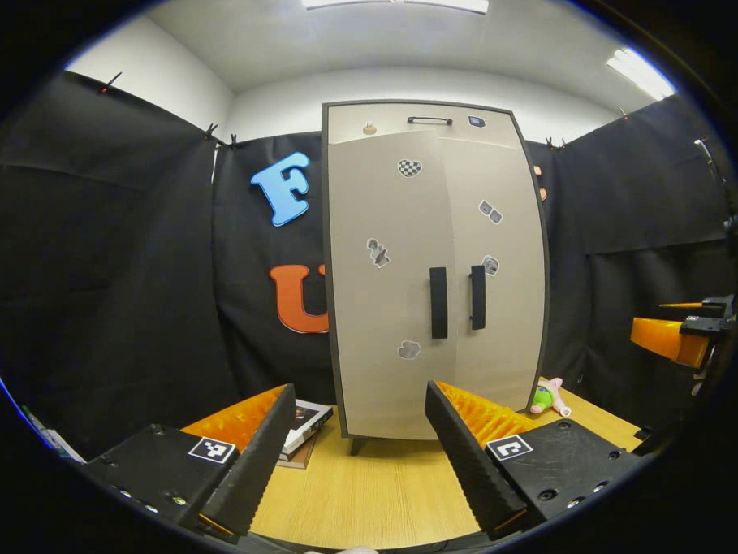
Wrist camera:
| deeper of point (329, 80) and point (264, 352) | Point (329, 80). |
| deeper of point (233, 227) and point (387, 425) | Point (233, 227). |
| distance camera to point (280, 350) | 1.08 metres. |
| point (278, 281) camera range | 1.09 metres. |
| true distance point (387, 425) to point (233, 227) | 1.10 metres. |
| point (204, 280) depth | 0.97 metres. |
